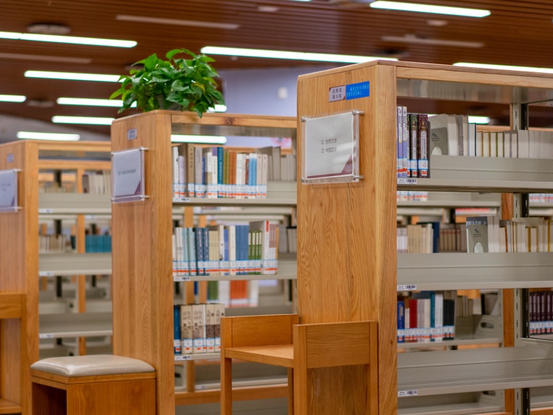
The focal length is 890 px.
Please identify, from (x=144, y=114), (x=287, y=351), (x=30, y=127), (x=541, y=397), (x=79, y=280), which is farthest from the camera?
(x=30, y=127)

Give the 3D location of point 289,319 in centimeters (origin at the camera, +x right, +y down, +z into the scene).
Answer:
(6, 49, 394)

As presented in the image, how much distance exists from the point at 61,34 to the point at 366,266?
6282 millimetres

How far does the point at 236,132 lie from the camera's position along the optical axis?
550 centimetres

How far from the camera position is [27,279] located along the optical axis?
20.1ft

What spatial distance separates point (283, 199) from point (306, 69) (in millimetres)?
6965

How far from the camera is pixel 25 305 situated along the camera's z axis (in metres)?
6.07

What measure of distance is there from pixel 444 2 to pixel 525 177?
12.9 feet

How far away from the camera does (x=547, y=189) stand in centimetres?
411

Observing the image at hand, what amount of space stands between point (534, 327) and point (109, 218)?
4.87 m

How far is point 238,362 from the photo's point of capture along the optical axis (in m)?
6.72

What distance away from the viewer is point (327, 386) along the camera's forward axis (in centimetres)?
363

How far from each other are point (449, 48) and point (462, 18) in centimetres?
144

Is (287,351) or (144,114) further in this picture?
(144,114)

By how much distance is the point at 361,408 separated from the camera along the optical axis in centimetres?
363

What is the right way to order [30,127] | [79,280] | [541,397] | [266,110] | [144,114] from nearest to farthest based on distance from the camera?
[144,114] < [541,397] < [79,280] < [266,110] < [30,127]

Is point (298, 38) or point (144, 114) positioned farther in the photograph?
point (298, 38)

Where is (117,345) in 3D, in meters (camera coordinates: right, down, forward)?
(-0.96, 0.83, 5.40)

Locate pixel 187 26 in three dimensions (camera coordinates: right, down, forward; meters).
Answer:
(-0.88, -1.79, 8.83)

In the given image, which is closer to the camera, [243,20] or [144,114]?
[144,114]

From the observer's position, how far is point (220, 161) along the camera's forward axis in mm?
5455

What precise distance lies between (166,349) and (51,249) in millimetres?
3894

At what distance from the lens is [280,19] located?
8.52 meters
